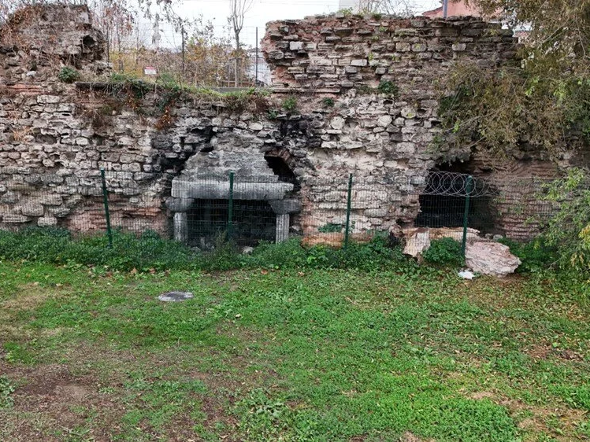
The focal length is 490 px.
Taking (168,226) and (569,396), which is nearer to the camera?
(569,396)

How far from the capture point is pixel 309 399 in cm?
424

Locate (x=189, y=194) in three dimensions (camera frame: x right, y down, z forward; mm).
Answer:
(-1825, -455, 8442)

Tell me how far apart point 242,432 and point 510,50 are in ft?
25.1

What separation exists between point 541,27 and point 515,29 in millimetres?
1257

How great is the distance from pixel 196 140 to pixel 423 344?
17.0ft

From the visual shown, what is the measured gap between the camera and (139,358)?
15.8ft

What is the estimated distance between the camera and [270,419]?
3.94 metres

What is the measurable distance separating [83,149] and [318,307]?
520cm

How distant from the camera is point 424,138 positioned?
344 inches

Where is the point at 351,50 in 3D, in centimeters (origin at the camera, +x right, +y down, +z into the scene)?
(97, -292, 849)

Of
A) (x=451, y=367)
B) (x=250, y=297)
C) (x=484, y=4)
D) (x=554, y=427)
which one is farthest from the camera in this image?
(x=484, y=4)

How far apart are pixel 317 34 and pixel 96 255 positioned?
5217 millimetres

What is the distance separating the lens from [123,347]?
5.03 m

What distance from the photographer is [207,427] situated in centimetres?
382

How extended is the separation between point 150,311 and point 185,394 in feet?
6.44

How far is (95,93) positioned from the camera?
844cm

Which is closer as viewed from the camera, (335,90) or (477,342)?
(477,342)

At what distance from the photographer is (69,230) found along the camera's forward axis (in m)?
8.75

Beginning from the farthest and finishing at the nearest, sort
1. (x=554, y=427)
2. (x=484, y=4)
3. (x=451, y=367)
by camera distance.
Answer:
(x=484, y=4) > (x=451, y=367) > (x=554, y=427)

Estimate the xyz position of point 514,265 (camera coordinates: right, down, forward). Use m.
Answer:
(3.40, 0.69, 7.79)

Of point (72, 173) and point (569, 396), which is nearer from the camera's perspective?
point (569, 396)

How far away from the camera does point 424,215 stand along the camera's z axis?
9614 mm
